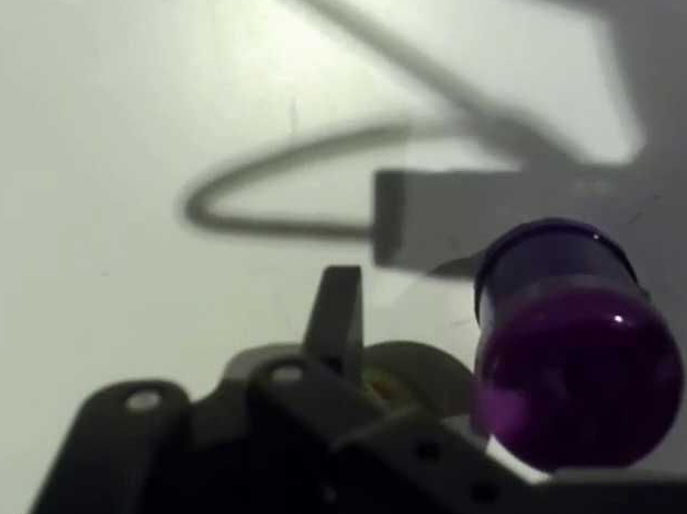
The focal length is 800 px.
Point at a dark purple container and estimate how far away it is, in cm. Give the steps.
Position in the image: (585, 378)
Opposite edges: (477, 345), (677, 345)
Size in pixels = 677 − 477 = 200 px
Physical size ≈ 4.3 cm
Depth = focal length × physical size ÷ size in pixels = 800 × 4.3 ÷ 200 = 17.2 cm
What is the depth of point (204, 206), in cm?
22.8
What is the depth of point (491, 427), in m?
0.178
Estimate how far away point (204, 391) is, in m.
0.243
